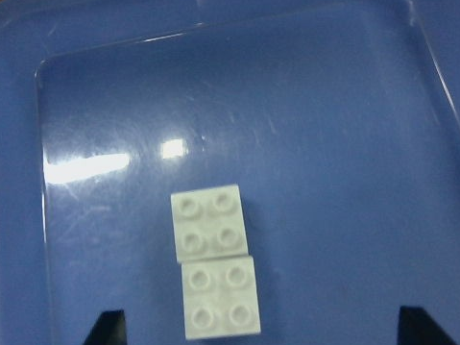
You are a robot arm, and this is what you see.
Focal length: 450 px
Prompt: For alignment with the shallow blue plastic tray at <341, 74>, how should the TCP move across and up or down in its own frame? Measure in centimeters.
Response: right: 5.0cm / up: 9.4cm

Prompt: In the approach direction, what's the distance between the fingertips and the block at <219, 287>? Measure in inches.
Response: 1.3in

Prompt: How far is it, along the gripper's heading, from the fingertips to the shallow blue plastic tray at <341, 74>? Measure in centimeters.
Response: 9.4cm

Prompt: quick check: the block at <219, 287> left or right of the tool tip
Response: left

